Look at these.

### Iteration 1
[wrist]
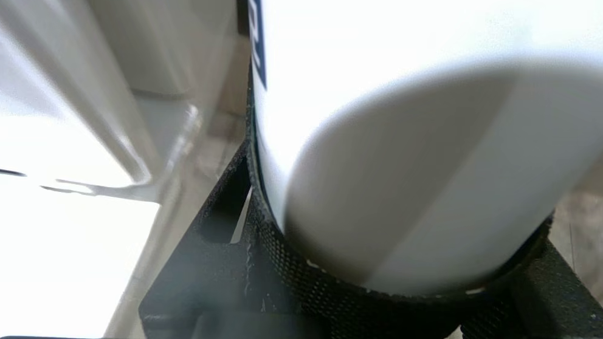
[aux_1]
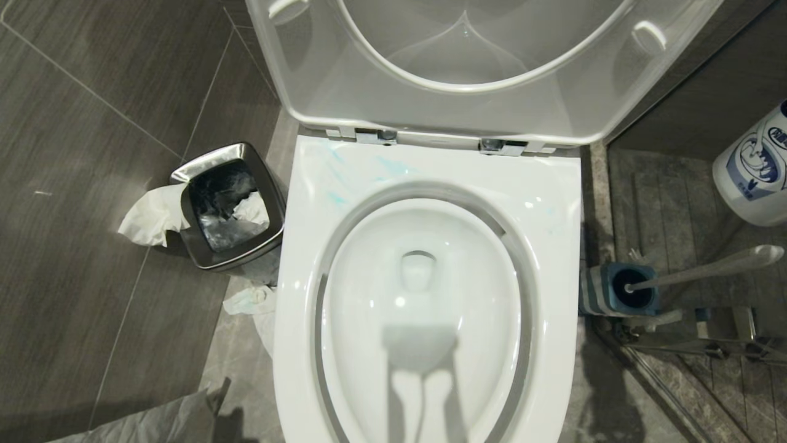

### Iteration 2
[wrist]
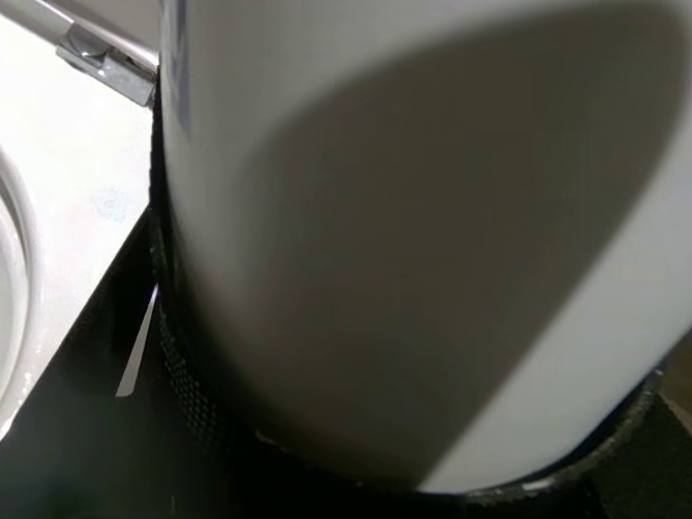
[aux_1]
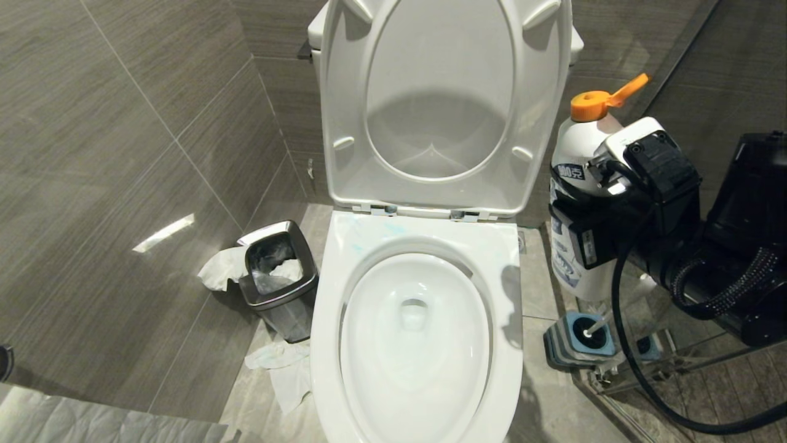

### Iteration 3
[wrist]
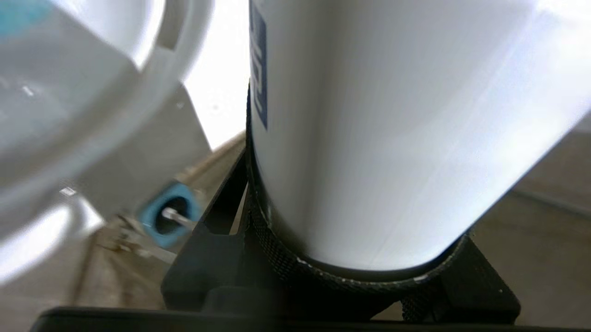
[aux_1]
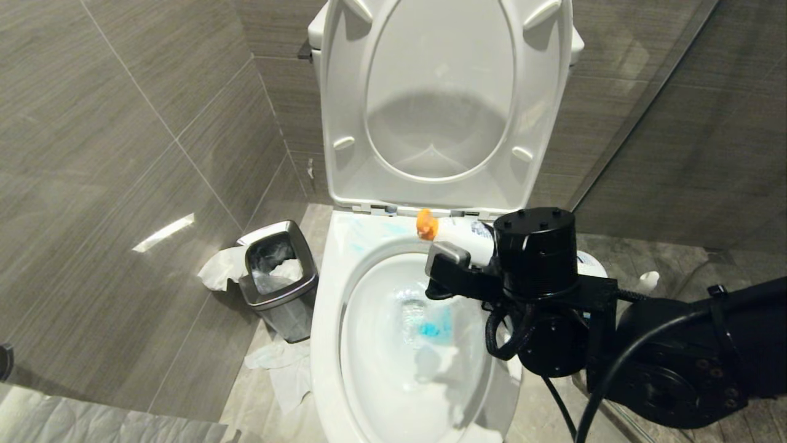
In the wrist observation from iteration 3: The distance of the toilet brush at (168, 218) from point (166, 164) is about 351 mm.
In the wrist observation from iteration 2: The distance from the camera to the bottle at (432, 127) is 49 mm.
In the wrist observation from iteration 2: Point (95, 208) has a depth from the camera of 341 mm.
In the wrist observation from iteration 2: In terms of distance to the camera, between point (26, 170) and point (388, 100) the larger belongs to point (26, 170).
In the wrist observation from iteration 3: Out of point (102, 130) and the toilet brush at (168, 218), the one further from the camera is the toilet brush at (168, 218).
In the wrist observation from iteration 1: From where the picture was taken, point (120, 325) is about 291 mm away.
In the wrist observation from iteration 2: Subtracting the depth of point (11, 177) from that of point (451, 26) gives -282 mm.
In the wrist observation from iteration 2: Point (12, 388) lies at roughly 303 mm from the camera.
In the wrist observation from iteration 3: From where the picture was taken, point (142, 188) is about 230 mm away.
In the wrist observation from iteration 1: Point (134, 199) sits 311 mm from the camera.
